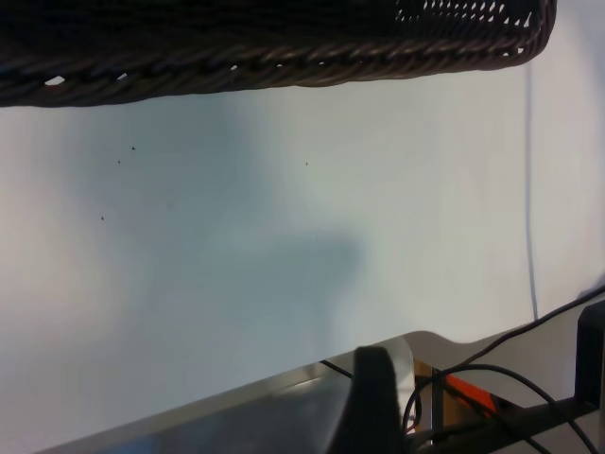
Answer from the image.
Which is nearer to us in this shot, the basket at (273, 65) or the surface at (422, 66)? Reply in plain English.
the basket at (273, 65)
Range to the surface at (292, 26)? A rough figure will do. Reply in plain English.
0.31 m.
Need depth of the surface at (274, 339) from the camera. A rough figure will do. Reply in plain English.
Its depth is about 0.35 m.
What distance is there between the basket at (273, 65) and the surface at (12, 311)? A rough figure will do. Reply in plain English.
It comes to 0.19 m.
depth of the surface at (276, 373)
A rough figure will do. Reply in plain English.
Looks like 0.35 m.
Less than 0.2 m from the camera: is that where the surface at (282, 317) is? Yes or no?
No
